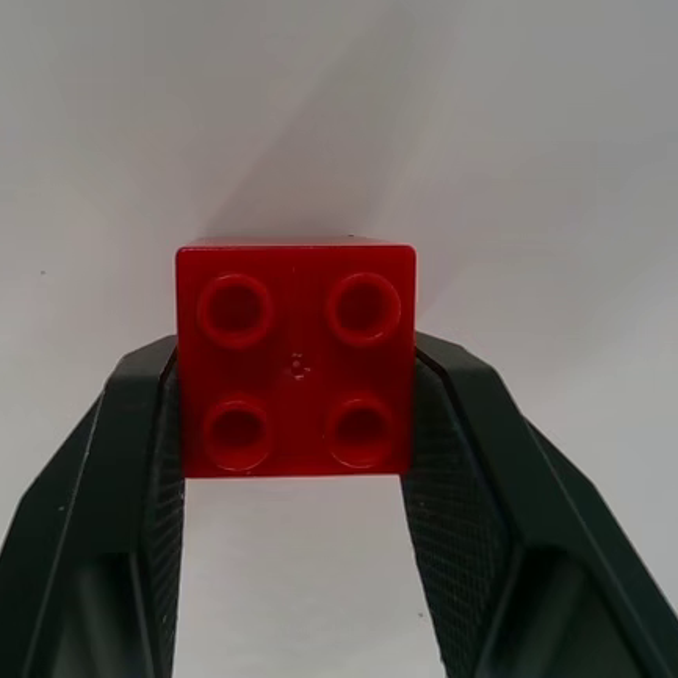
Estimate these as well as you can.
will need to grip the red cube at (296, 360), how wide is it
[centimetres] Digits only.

3.1

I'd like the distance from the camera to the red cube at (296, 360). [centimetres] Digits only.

8.2

